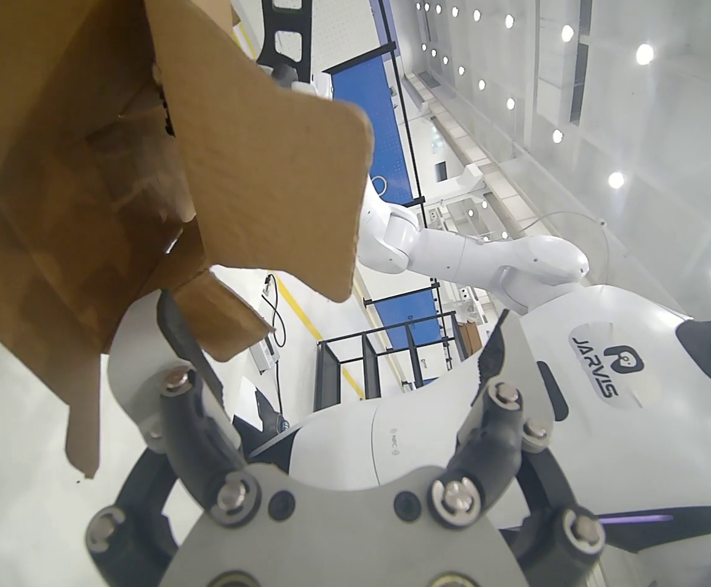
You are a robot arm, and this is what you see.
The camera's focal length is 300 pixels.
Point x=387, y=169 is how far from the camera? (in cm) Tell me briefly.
It's roughly 301 centimeters from the lens.

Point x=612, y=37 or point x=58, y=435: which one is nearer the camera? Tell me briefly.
Closer: point x=58, y=435

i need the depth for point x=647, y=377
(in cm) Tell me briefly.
It's about 28 centimeters away.

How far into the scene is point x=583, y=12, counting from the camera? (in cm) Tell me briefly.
Around 305 centimeters.

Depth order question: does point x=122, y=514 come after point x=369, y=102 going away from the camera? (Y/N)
N.

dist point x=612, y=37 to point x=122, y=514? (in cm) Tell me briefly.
It's about 478 centimeters.

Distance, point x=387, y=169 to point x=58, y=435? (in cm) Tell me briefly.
Straight line: 318 centimeters.

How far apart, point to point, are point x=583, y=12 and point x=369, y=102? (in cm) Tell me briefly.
roughly 290 centimeters

